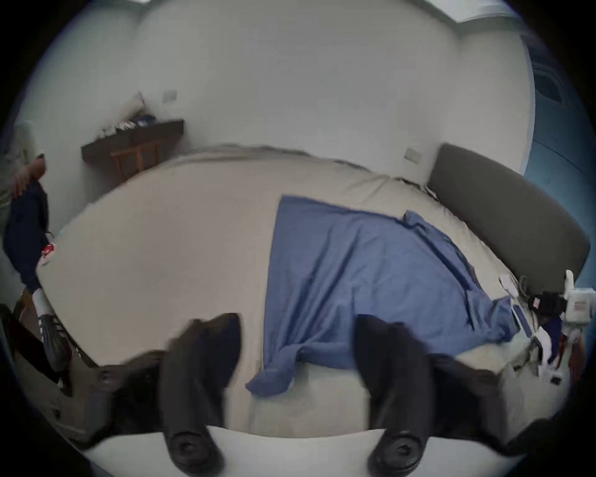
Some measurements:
<question>What is the depth value of the spot at x=292, y=83 in m? Digits only.</question>
<answer>0.964</answer>
<question>What's the range from the camera to the spot at x=383, y=210 in m? Digits only.</question>
<answer>0.651</answer>
<question>What's the camera's distance to the spot at x=260, y=121 in m? Digits only.</question>
<answer>1.146</answer>
<question>What depth does the camera see the spot at x=232, y=302 at in m? Digits only.</question>
<answer>0.249</answer>
<question>Tell me the distance from the camera to the spot at x=211, y=302. (Unit: m) Digits only.</question>
<answer>0.242</answer>
<question>Find out if the spot at x=435, y=202 is farther than 3 metres from the camera
(yes/no)</question>
<answer>no</answer>
